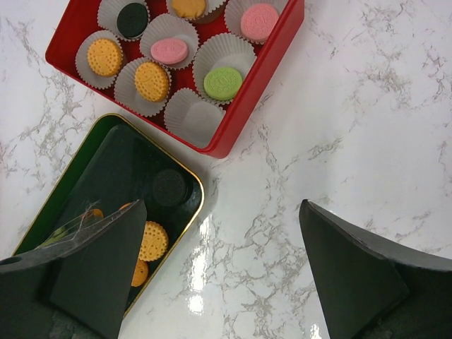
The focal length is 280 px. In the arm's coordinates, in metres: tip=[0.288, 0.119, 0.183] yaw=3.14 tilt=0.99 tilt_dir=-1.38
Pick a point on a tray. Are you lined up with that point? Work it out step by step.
Tray: at (115, 166)
Going straight down, the gripper lands at: (264, 202)
Offset right in the picture ≈ -0.196 m
Offset up in the picture ≈ 0.049 m
Picture right, in the arm's axes = (cos(yaw), sin(yaw)) = (cos(3.14), sin(3.14)) = (-1.000, 0.002)
Picture up, in the arm's axes = (-sin(yaw), cos(yaw)) = (-0.002, -1.000)
Move = offset right · picture right + offset up · picture up = -0.196 · (-1.000, 0.002) + 0.049 · (-0.002, -1.000) = (0.196, -0.049) m
Goal = tip + move = (0.288, 0.119) + (0.196, -0.049) = (0.484, 0.070) m
Length of the move = √(0.196² + (-0.049)²) = 0.202 m
Lined up (within 0.02 m)? 0.202 ≥ 0.02, so no
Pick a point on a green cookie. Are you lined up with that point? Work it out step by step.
Green cookie: at (223, 81)
Going straight down, the gripper lands at: (264, 202)
Offset right in the picture ≈ -0.040 m
Offset up in the picture ≈ 0.137 m
Picture right, in the arm's axes = (cos(yaw), sin(yaw)) = (cos(3.14), sin(3.14)) = (-1.000, 0.002)
Picture up, in the arm's axes = (-sin(yaw), cos(yaw)) = (-0.002, -1.000)
Move = offset right · picture right + offset up · picture up = -0.040 · (-1.000, 0.002) + 0.137 · (-0.002, -1.000) = (0.040, -0.137) m
Goal = tip + move = (0.288, 0.119) + (0.040, -0.137) = (0.328, -0.018) m
Length of the move = √(0.040² + (-0.137)²) = 0.143 m
Lined up (within 0.02 m)? 0.143 ≥ 0.02, so no
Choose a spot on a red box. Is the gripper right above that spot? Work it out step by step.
Red box: at (79, 20)
Going straight down, the gripper lands at: (264, 202)
Offset right in the picture ≈ -0.219 m
Offset up in the picture ≈ 0.228 m
Picture right, in the arm's axes = (cos(yaw), sin(yaw)) = (cos(3.14), sin(3.14)) = (-1.000, 0.002)
Picture up, in the arm's axes = (-sin(yaw), cos(yaw)) = (-0.002, -1.000)
Move = offset right · picture right + offset up · picture up = -0.219 · (-1.000, 0.002) + 0.228 · (-0.002, -1.000) = (0.219, -0.228) m
Goal = tip + move = (0.288, 0.119) + (0.219, -0.228) = (0.507, -0.109) m
Length of the move = √(0.219² + (-0.228)²) = 0.316 m
Lined up (within 0.02 m)? 0.316 ≥ 0.02, so no
